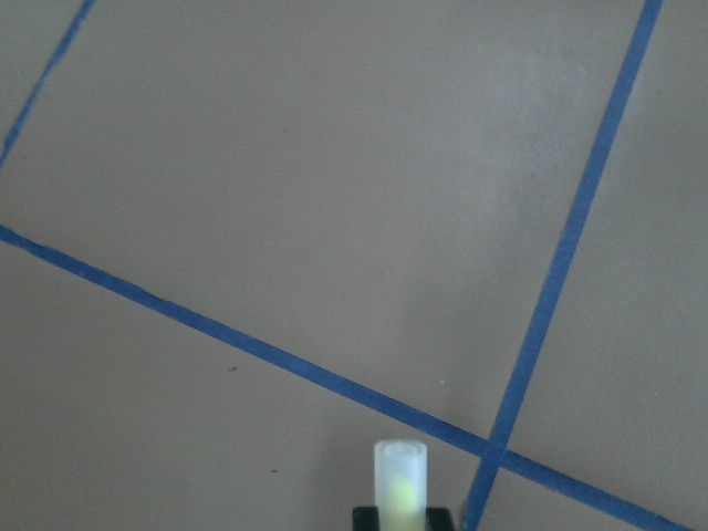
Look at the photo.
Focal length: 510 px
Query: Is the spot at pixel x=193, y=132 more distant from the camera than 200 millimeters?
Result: Yes
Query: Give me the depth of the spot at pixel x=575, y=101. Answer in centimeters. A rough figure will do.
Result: Around 32 centimeters
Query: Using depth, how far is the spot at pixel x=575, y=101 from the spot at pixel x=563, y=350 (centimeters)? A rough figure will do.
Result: Around 15 centimeters
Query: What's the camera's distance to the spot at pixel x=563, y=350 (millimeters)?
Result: Around 286 millimeters
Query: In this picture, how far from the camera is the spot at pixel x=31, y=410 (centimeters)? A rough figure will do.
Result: Around 33 centimeters
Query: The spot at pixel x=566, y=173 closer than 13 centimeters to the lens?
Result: No
